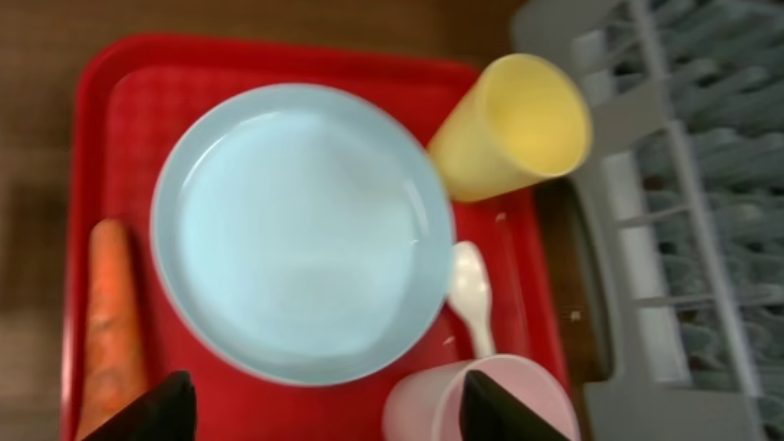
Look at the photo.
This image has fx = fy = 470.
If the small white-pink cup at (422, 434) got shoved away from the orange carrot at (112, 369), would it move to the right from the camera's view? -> Yes
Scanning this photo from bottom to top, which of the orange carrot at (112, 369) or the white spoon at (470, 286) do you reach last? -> The white spoon
